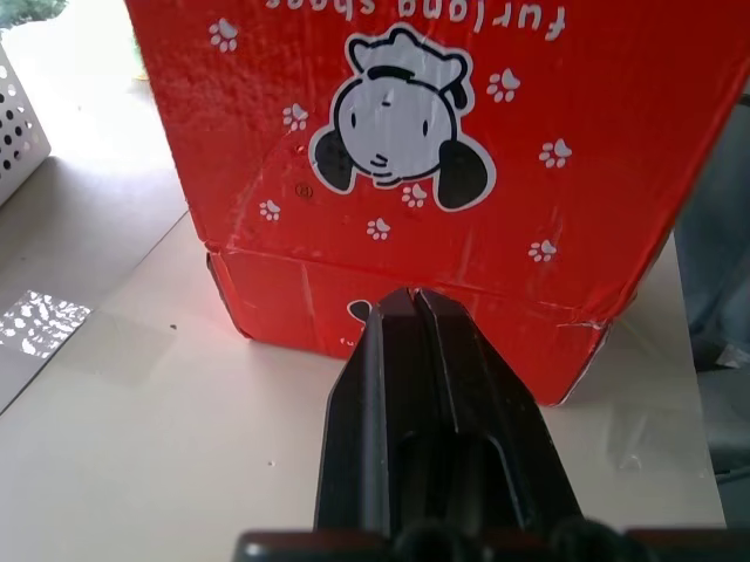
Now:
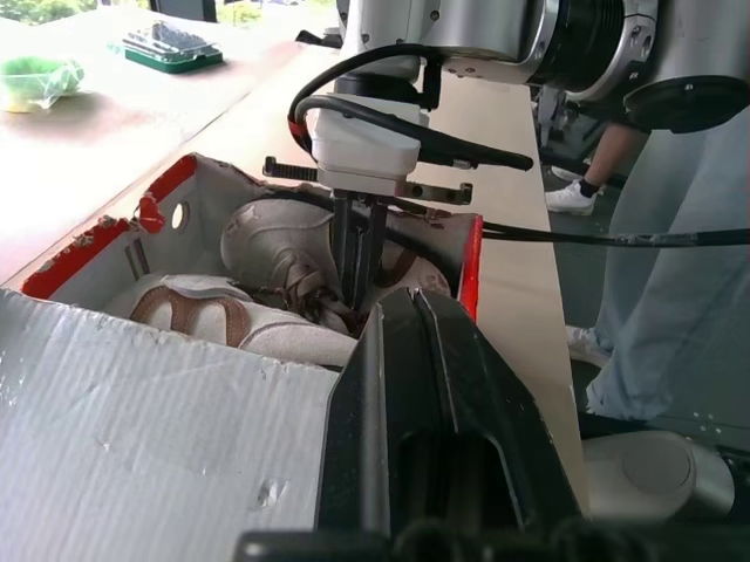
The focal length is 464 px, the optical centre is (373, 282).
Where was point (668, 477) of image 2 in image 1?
out of view
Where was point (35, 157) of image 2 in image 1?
hidden
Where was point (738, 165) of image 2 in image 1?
out of view
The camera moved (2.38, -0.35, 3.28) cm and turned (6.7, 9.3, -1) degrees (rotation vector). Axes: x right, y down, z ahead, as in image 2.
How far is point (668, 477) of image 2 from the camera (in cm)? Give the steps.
Same point in image 1: out of view, so can't triangulate
Depth: about 38.6 cm
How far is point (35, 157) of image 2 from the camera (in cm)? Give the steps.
Same point in image 1: hidden, so can't triangulate
Depth: about 41.3 cm
